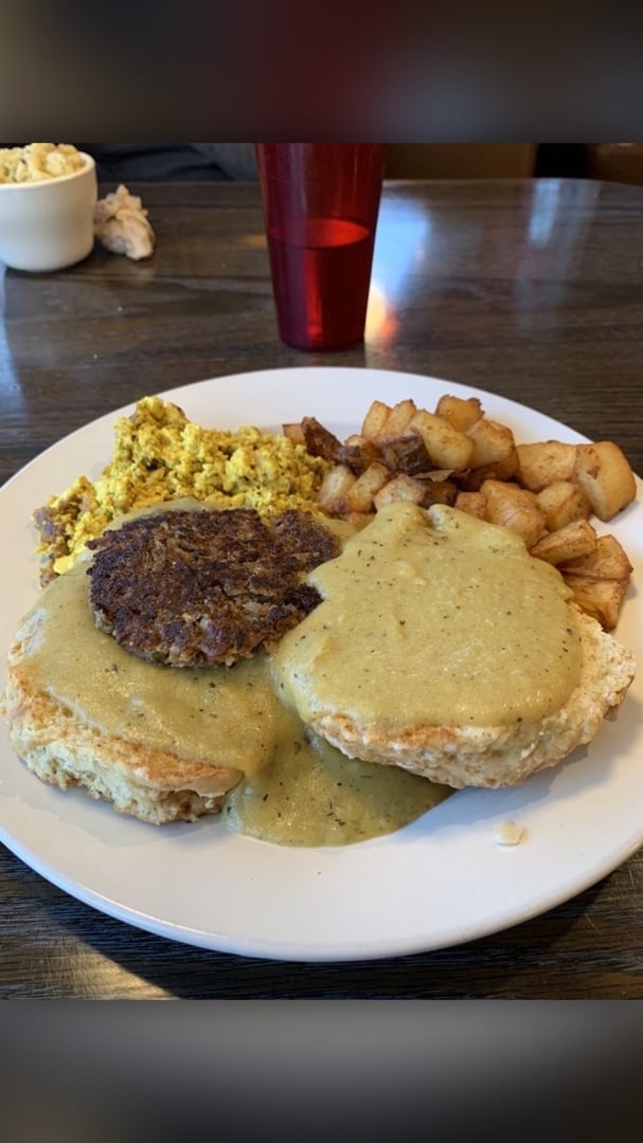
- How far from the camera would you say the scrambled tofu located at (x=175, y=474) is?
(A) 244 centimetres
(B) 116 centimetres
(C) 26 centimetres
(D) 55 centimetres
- (D) 55 centimetres
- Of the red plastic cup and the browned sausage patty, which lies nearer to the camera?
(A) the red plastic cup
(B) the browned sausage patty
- (B) the browned sausage patty
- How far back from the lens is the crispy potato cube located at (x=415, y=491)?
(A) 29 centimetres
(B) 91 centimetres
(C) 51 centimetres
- (C) 51 centimetres
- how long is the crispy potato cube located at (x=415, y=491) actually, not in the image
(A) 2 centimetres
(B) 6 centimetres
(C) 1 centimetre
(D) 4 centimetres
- (D) 4 centimetres
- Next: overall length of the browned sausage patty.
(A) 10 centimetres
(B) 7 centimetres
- (A) 10 centimetres
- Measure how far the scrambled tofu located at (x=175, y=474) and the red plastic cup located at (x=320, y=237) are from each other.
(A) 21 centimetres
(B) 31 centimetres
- (A) 21 centimetres
